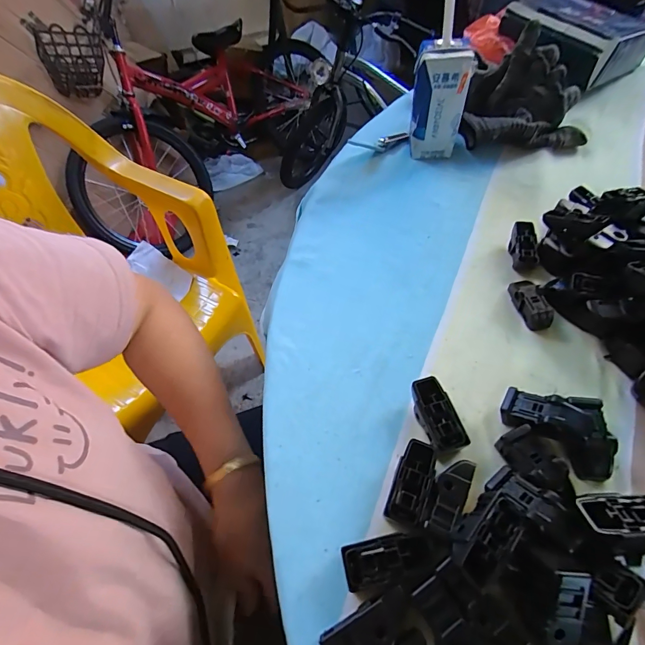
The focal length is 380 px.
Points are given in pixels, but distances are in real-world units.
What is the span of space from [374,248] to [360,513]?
23.1 centimetres

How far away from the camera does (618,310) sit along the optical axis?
0.889ft

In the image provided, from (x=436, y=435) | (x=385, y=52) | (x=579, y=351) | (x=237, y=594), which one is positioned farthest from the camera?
(x=385, y=52)

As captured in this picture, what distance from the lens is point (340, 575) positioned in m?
0.214

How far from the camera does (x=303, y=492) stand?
241 mm

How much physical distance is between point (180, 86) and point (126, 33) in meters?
0.912

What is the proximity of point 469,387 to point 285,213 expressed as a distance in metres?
1.540

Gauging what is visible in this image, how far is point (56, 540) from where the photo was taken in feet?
0.554

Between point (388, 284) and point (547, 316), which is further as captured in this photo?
point (388, 284)

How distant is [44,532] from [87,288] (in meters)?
0.161

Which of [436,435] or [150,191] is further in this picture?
[150,191]

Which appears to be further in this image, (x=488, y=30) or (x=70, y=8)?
(x=70, y=8)

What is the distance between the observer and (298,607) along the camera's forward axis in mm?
207

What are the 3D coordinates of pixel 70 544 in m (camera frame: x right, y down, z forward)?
(-0.117, 0.103, 0.173)

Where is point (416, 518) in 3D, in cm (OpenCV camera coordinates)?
(5.4, 11.2, 21.5)

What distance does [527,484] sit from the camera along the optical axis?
220mm

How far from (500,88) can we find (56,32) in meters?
1.437

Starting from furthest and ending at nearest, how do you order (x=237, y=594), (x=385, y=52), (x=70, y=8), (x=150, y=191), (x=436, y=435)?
(x=385, y=52), (x=70, y=8), (x=150, y=191), (x=237, y=594), (x=436, y=435)

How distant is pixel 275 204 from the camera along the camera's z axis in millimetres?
1723

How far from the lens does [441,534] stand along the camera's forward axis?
8.11 inches

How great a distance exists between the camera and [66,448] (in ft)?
0.644

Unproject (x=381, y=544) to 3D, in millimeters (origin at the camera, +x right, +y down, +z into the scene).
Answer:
(33, 123, 208)

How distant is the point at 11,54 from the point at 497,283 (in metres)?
1.852
